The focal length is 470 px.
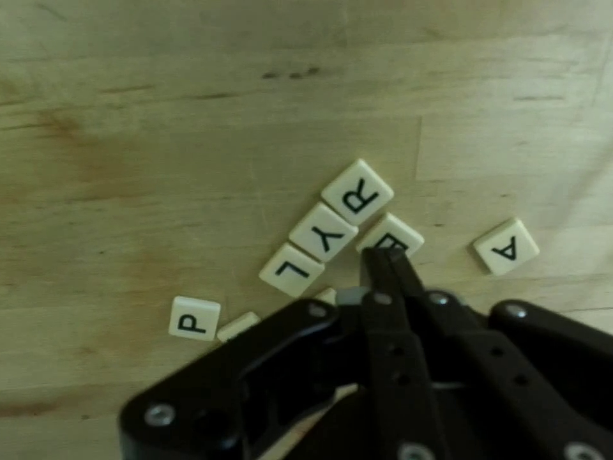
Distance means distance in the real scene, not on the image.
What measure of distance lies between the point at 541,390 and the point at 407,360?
24mm

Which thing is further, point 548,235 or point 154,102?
point 548,235

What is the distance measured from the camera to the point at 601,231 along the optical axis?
0.596ft

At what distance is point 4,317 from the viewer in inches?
7.40

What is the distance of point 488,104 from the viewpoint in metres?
0.153

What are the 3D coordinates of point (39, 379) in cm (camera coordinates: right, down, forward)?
(-12.0, 6.7, 20.7)

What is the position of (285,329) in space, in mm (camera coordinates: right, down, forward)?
(-5, 24, 112)

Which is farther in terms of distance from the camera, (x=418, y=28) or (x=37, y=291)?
(x=37, y=291)

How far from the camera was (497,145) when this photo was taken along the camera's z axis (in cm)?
16.1

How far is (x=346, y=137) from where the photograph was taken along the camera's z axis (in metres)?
0.156

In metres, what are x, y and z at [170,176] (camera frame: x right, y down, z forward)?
(-0.047, -0.018, 0.160)

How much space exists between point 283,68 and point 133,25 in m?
0.045

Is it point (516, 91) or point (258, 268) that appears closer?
point (516, 91)

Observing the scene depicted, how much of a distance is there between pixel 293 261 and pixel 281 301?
0.024m

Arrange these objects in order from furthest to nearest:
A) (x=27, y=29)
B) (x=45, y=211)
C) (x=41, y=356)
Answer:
(x=41, y=356)
(x=45, y=211)
(x=27, y=29)

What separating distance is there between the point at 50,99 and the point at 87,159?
0.069 feet

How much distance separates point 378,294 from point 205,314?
8.5 cm

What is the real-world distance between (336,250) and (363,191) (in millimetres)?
26

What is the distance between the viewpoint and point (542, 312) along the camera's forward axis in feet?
0.394

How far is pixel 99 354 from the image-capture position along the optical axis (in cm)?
20.1

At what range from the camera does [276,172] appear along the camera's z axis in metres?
0.161

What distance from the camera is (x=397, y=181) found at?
0.543ft

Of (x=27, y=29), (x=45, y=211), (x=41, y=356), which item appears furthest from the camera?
(x=41, y=356)
